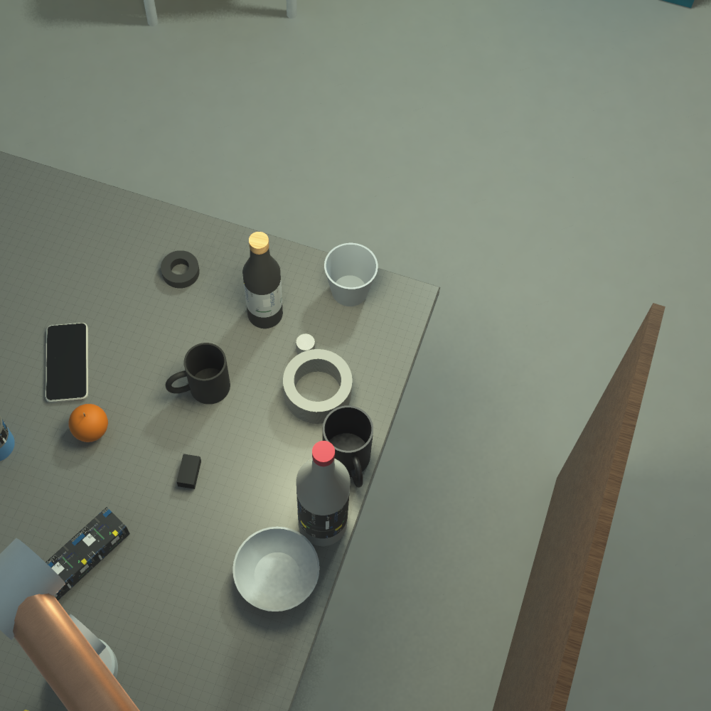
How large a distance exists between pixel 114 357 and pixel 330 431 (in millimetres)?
389

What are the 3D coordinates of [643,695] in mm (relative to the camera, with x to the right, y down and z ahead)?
(590, 696, 2293)

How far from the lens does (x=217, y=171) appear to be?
2.840 metres

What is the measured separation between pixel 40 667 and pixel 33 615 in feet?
0.163

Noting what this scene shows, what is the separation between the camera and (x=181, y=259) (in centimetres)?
192.4

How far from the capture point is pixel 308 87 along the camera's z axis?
2.968 metres

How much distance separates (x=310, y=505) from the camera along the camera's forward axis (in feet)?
5.126

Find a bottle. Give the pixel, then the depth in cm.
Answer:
[262,284], 175.7 cm

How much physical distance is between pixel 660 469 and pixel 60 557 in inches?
55.62

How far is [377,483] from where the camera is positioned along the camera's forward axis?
8.136 feet

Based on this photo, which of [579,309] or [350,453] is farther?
[579,309]

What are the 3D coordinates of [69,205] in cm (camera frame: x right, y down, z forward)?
(-50.8, -26.7, 198.4)

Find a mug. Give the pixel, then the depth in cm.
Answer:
(350, 436), 179.9 cm

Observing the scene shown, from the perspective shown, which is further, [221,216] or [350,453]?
[221,216]

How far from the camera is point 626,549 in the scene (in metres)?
2.429

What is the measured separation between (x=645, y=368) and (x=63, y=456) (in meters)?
0.923

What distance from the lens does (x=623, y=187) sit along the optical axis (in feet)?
9.369

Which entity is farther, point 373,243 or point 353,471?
point 373,243

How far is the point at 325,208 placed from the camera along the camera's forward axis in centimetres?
280.0
